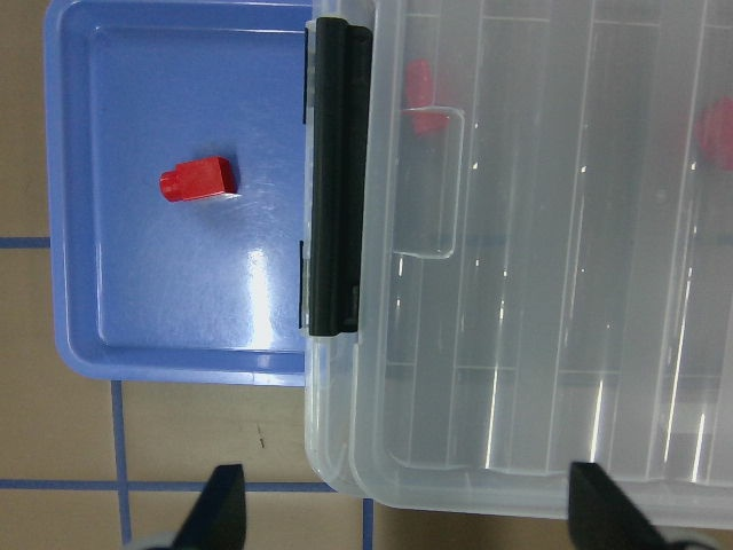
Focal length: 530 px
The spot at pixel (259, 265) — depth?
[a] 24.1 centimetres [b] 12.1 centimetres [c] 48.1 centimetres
c
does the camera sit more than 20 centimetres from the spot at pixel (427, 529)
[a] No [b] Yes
b
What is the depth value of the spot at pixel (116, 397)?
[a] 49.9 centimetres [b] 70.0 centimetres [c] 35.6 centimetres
a
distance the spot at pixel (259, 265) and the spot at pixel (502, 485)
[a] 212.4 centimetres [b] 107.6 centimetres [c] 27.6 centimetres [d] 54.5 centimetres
c
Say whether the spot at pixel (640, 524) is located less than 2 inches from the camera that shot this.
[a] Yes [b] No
b
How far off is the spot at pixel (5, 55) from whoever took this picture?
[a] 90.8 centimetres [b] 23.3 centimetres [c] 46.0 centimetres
c
